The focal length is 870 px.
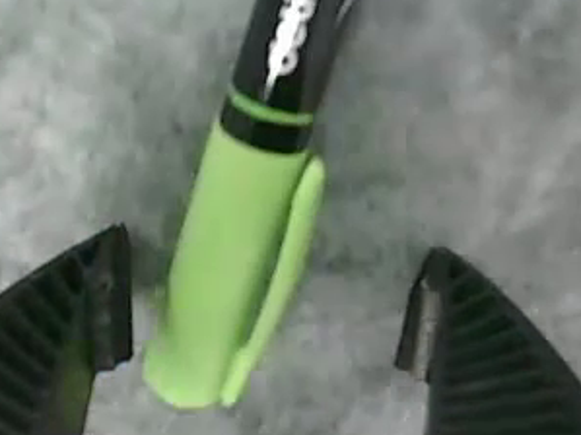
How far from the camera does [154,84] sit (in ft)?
0.35

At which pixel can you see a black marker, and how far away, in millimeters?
(298, 65), 98 millimeters

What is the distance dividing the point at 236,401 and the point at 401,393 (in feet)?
0.08

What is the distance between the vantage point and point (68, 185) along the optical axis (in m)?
0.11

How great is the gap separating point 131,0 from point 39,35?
0.01m

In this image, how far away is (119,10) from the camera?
10.3 centimetres

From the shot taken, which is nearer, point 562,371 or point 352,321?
point 562,371

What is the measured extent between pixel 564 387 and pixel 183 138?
0.173 ft

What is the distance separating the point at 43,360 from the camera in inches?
3.92

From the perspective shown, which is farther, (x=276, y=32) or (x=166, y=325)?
(x=166, y=325)

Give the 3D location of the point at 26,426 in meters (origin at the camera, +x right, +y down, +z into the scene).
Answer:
(-0.027, 0.022, 0.091)

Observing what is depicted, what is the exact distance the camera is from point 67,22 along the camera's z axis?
10.3 cm

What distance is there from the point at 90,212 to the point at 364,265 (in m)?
0.04

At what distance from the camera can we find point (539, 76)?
11.1 cm

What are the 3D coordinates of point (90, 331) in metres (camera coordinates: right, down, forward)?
(-0.025, 0.014, 0.110)

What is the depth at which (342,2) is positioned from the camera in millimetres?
98

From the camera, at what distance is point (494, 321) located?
4.33 inches
